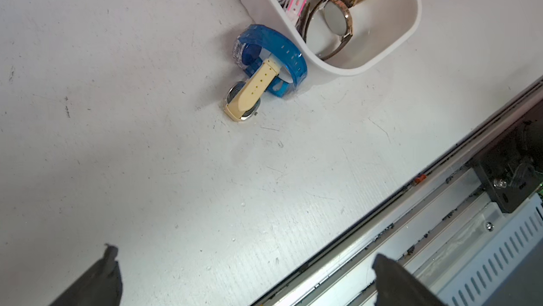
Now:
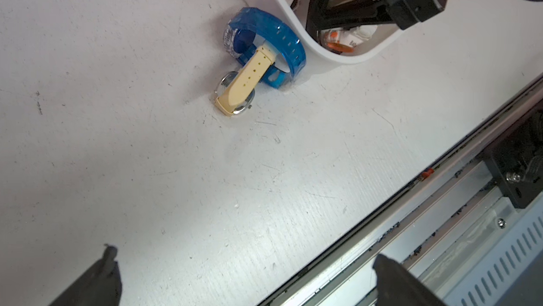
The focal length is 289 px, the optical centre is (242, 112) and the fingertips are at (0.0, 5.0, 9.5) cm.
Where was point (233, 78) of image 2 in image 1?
[241, 87]
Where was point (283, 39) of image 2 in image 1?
[287, 52]
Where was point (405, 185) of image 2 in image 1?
[399, 189]
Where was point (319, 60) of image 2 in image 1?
[320, 72]
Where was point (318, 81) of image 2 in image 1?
[318, 91]
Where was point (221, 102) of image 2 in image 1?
[230, 108]
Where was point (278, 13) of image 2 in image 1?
[282, 29]
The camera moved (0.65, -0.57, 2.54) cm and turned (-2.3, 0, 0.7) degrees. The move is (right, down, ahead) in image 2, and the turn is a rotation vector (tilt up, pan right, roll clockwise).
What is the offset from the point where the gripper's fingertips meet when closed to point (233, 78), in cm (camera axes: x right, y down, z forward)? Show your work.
Same point in image 1: (241, 87)
Lens distortion: small
With the camera's turn undone = (241, 87) rotated by (2.3, 0, -0.7) degrees = (241, 75)
Parallax in x = 241 - 233 = 8 px, too small to triangulate
Depth ≈ 26.7 cm
Right of the camera ≈ -0.9 cm
Down from the camera ≈ -2.9 cm
Offset = (right, down, depth) - fingertips = (-0.9, -2.9, 26.7) - (0.0, 5.0, 9.5) = (-0.9, -7.9, 17.2) cm
Between the fingers? no
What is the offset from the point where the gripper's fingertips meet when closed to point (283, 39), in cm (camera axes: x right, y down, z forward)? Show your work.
Same point in image 1: (287, 52)
Lens distortion: small
With the camera's turn undone = (287, 52) rotated by (2.3, 0, -0.7) degrees = (287, 39)
Parallax in x = 287 - 283 = 4 px, too small to triangulate
Depth ≈ 22.6 cm
Right of the camera ≈ 3.2 cm
Down from the camera ≈ -5.4 cm
Offset = (right, down, depth) - fingertips = (3.2, -5.4, 22.6) - (0.0, 5.0, 9.5) = (3.2, -10.4, 13.1) cm
Between the fingers? no
